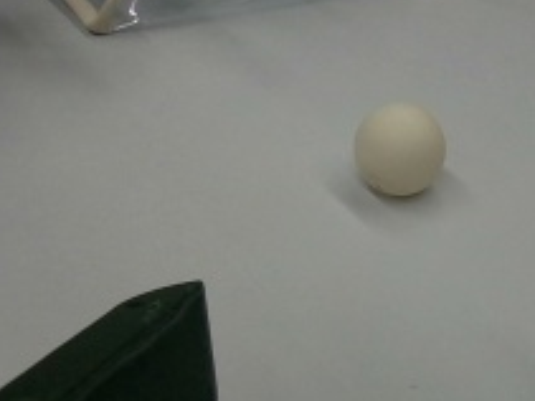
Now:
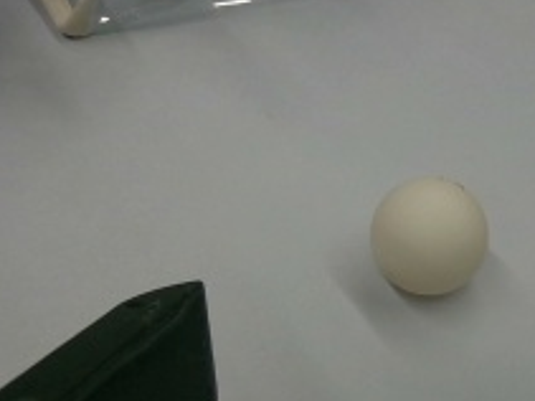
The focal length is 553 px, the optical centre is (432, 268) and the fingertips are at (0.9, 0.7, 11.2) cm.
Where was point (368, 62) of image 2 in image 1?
[345, 51]
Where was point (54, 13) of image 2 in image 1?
[82, 15]
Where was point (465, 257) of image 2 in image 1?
[427, 160]
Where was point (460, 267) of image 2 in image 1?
[424, 169]
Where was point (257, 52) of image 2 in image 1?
[252, 45]
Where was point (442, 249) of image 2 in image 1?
[410, 156]
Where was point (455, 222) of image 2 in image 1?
[418, 133]
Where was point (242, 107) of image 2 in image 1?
[244, 81]
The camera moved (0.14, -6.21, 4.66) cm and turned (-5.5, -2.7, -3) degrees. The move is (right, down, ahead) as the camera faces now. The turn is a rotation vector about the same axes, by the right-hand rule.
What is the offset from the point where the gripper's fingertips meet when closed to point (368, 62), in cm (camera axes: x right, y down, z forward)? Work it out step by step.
In image 1: (345, 51)
Lens distortion: small
With the camera's turn undone = (345, 51) rotated by (5.5, 2.7, 3) degrees = (382, -15)
Disparity in y = -15 - 62 = -77 px
Pixels from centre = -15 - 268 = -283 px
Depth = (focal length × move down - pixels from centre × move ahead) / disparity = (553 × (-6.21) - (-283) × 4.66) / (-77) = (-3434.13 - (-1318.78)) / (-77) = -2115.35 / (-77) = 27.5 cm
Right of the camera = (x - centre x) × depth / focal length = (368 - 432) × 27.5 / 553 = -3.2 cm
Down from the camera = (y - centre y) × depth / focal length = (62 - 268) × 27.5 / 553 = -10.2 cm
From the fingertips = (right, down, depth) - fingertips = (-3.2, -10.2, 27.5) - (0.9, 0.7, 11.2) = (-4.1, -10.9, 16.3) cm
Between the fingers? no
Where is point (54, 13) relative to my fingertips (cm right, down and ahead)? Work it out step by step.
In image 1: (82, 15)
Lens distortion: small
With the camera's turn undone = (82, 15) rotated by (5.5, 2.7, 3) degrees = (116, -62)
Disparity in y = -62 - 13 = -75 px
Pixels from centre = -62 - 268 = -330 px
Depth = (focal length × move down - pixels from centre × move ahead) / disparity = (553 × (-6.21) - (-330) × 4.66) / (-75) = (-3434.13 - (-1537.8)) / (-75) = -1896.33 / (-75) = 25.3 cm
Right of the camera ≈ -17.5 cm
Down from the camera ≈ -11.7 cm
From the fingertips = (right, down, depth) - fingertips = (-17.5, -11.7, 25.3) - (0.9, 0.7, 11.2) = (-18.4, -12.4, 14.1) cm
Between the fingers? no
